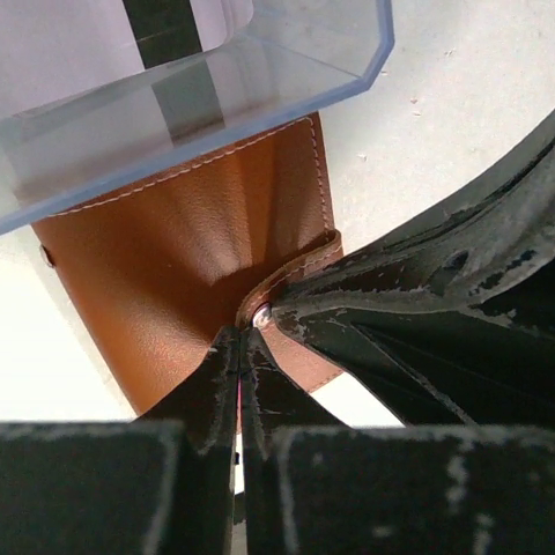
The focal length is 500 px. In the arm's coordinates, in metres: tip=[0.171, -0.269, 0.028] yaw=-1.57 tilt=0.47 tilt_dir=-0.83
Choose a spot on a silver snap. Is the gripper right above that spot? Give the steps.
Silver snap: pixel (261, 317)
Spot straight below the gripper: (219, 304)
Error right in the image ~ 0.008 m
Error up in the image ~ 0.005 m (as if seen from straight overhead; perspective puts the point's pixel below the landing spot)
Image right, in the arm's axes = (cos(yaw), sin(yaw)) = (cos(-1.57), sin(-1.57)) = (0.001, -1.000)
Image up, in the arm's axes = (-sin(yaw), cos(yaw)) = (1.000, 0.001)
Move = error right * image right + error up * image up = 0.008 * (0.001, -1.000) + 0.005 * (1.000, 0.001) = (0.005, -0.008) m
Goal = tip + move = (0.171, -0.269) + (0.005, -0.008) = (0.176, -0.277) m
Distance to move = sqrt(0.005**2 + (-0.008)**2) = 0.009 m
Lined up (within 0.02 m)? 0.009 < 0.02, so yes
